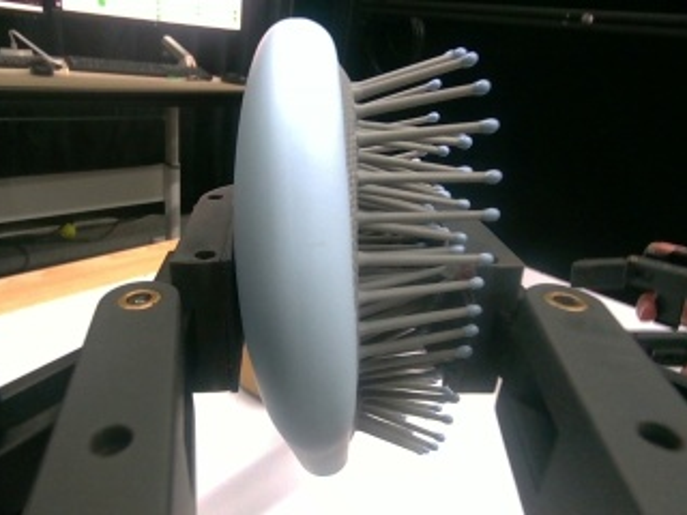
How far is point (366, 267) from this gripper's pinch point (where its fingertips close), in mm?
20

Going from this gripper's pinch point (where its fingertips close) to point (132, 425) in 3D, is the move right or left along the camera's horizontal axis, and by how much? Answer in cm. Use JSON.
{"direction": "left", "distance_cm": 1.9}

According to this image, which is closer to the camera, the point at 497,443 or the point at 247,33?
the point at 497,443

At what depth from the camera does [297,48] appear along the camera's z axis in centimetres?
7.7

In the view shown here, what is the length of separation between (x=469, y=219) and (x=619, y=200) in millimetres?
1149

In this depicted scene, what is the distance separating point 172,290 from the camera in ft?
0.26

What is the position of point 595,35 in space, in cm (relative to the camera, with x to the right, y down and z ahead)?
(54.6, -48.4, 105.9)

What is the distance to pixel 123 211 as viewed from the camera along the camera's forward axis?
2137mm

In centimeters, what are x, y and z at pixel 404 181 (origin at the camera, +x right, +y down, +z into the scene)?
(1.3, -1.6, 10.1)

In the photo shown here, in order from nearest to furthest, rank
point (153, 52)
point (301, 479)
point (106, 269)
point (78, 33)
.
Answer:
1. point (301, 479)
2. point (106, 269)
3. point (78, 33)
4. point (153, 52)

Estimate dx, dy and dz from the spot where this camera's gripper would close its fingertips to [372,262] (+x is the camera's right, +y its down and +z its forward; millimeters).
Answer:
(10, 5, -19)

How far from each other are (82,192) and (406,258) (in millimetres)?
1814

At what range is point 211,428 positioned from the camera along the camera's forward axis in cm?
29.4

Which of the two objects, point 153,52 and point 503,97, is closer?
point 503,97

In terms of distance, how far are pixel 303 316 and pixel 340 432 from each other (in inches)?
0.89

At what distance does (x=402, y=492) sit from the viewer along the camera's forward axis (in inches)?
10.95

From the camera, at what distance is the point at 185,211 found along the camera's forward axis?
7.720 ft

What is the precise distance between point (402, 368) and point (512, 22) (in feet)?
4.18

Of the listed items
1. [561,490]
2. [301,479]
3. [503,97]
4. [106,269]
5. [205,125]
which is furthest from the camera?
[205,125]

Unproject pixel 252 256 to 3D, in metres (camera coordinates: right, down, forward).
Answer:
(-0.014, 0.000, 0.071)

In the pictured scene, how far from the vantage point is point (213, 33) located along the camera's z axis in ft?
5.83

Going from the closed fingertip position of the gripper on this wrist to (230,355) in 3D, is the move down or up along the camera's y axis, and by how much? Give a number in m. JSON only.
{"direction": "down", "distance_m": 0.023}

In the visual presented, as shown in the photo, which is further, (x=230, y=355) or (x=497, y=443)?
(x=497, y=443)

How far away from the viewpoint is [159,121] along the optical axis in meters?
1.89

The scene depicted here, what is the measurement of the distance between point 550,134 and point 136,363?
1240 mm

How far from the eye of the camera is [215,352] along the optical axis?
85 mm

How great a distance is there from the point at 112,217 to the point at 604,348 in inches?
92.70
